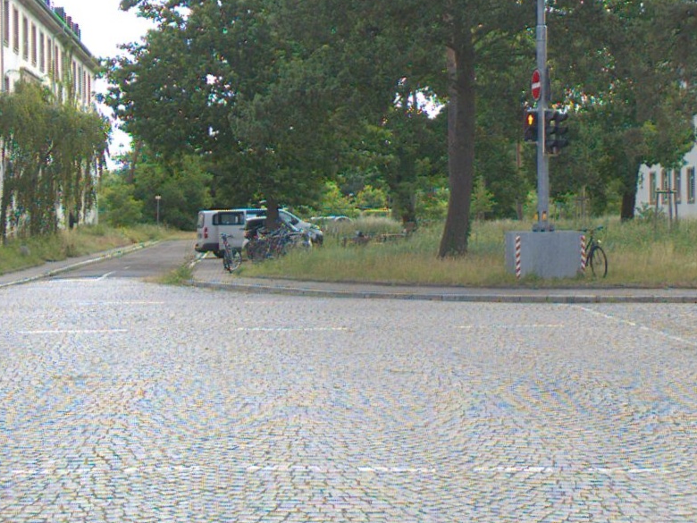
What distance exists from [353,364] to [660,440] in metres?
5.28

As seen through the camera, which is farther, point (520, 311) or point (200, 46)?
point (200, 46)

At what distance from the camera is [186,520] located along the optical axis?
742 centimetres

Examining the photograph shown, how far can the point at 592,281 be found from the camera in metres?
29.1

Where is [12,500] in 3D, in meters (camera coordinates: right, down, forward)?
(-1.84, 1.24, 7.89)

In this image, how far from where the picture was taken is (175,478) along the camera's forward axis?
843cm

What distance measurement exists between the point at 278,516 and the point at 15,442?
310 cm

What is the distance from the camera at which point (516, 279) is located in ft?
96.9

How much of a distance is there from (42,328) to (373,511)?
13117mm

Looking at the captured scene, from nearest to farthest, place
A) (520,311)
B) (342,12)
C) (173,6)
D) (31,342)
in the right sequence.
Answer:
(31,342)
(520,311)
(342,12)
(173,6)

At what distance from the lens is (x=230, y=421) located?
34.7 feet

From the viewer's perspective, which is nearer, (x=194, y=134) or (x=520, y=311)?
(x=520, y=311)

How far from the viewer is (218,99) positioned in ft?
159

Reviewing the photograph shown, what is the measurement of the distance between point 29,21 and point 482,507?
6865 centimetres

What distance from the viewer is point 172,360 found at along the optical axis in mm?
15247

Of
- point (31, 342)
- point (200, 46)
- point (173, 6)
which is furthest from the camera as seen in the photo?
point (173, 6)

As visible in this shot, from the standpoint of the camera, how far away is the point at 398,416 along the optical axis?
36.3 ft

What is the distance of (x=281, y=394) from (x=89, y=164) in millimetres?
47857

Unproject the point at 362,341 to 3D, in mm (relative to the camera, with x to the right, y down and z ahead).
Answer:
(168, 929, 17642)

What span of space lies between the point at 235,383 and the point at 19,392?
6.37ft

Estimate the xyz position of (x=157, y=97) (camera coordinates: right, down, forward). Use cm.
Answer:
(-654, -537, 4909)

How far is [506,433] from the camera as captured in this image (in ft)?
33.7

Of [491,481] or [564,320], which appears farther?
[564,320]
